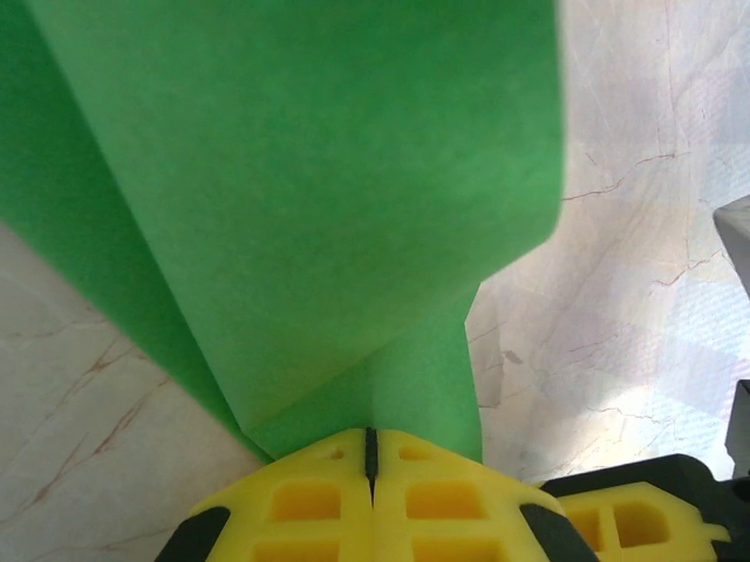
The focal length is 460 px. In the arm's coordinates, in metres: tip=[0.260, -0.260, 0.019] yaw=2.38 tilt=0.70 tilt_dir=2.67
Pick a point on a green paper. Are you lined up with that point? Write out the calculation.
Green paper: pixel (329, 164)
Spot straight below the gripper: (362, 448)
Gap right in the image ≈ -0.008 m
Gap up in the image ≈ 0.057 m
Image right, in the arm's axes = (cos(yaw), sin(yaw)) = (cos(2.38), sin(2.38)) = (-0.724, 0.690)
Image up, in the arm's axes = (-sin(yaw), cos(yaw)) = (-0.690, -0.724)
Move = gap right × image right + gap up × image up = -0.008 × (-0.724, 0.690) + 0.057 × (-0.690, -0.724) = (-0.034, -0.047) m
Goal = tip + move = (0.260, -0.260) + (-0.034, -0.047) = (0.226, -0.307) m
Distance to move = √((-0.034)² + (-0.047)²) = 0.058 m
Lined up (within 0.02 m)? 0.058 ≥ 0.02, so no
